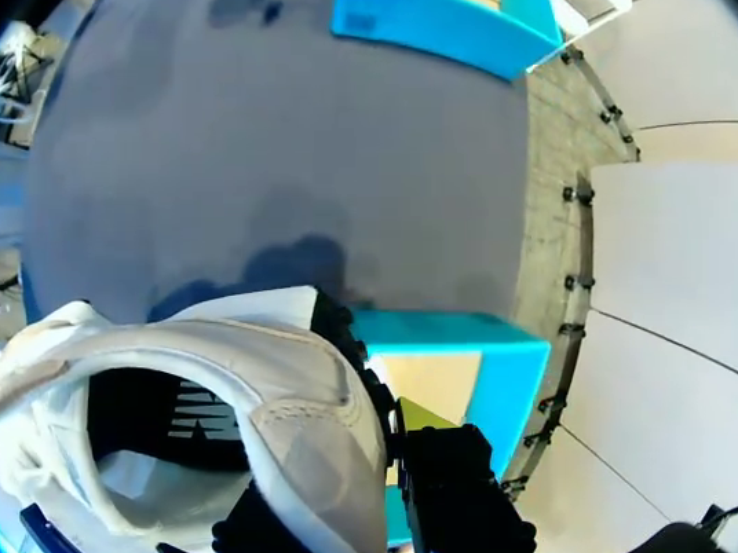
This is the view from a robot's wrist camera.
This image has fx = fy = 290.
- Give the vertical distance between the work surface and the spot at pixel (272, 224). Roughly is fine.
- It's 0.00 m up.
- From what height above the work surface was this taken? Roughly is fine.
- It's 0.37 m up.
